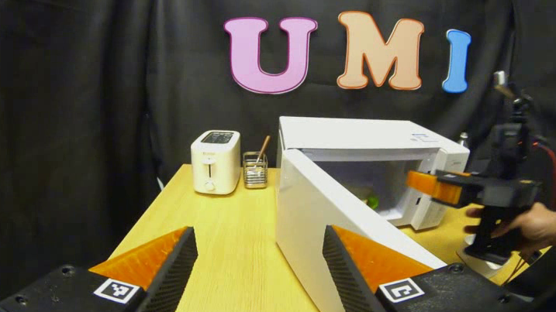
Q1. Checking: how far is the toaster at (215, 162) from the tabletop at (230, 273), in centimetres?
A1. 32.3 centimetres

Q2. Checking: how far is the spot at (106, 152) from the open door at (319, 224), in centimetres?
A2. 66.9 centimetres

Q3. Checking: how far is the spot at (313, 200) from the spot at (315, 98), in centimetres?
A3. 61.3 centimetres

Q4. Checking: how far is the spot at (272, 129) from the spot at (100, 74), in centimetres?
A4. 60.6 centimetres

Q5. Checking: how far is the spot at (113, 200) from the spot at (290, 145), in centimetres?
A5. 63.5 centimetres

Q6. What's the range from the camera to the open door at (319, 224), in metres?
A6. 0.285 metres

